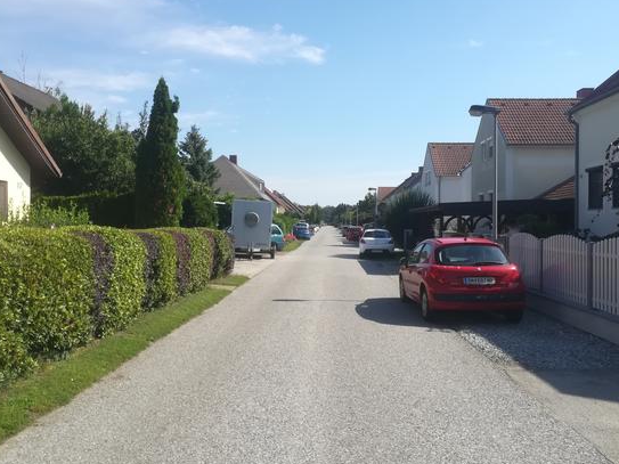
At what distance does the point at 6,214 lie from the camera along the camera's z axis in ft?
52.9

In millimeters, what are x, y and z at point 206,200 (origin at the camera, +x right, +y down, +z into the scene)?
(-4942, -1537, 32635)

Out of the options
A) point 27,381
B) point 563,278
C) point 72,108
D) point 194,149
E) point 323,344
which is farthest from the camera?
point 194,149

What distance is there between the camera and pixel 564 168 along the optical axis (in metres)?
31.6

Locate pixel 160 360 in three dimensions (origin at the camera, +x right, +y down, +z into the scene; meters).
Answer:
(-1.92, 1.65, 8.72)

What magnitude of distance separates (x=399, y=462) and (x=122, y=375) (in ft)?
13.1

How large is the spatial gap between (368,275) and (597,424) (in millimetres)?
18977

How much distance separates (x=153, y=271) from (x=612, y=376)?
7.72 meters

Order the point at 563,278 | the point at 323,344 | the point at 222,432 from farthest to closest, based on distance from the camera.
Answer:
the point at 563,278
the point at 323,344
the point at 222,432

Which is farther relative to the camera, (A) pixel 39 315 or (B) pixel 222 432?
(A) pixel 39 315

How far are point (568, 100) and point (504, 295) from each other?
25559 millimetres

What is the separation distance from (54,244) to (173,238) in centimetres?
623

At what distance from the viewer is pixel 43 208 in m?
17.3

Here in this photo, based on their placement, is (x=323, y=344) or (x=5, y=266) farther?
(x=323, y=344)

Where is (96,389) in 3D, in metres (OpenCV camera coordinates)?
(-2.24, 1.65, 7.12)

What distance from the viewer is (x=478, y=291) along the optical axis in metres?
11.9

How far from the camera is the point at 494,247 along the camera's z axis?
12641 millimetres

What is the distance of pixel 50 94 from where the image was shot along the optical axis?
44.2 metres

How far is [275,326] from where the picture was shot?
463 inches

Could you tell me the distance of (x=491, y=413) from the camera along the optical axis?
248 inches

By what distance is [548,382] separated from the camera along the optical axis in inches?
302

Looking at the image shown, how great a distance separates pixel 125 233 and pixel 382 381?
203 inches

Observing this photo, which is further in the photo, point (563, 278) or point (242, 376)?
point (563, 278)
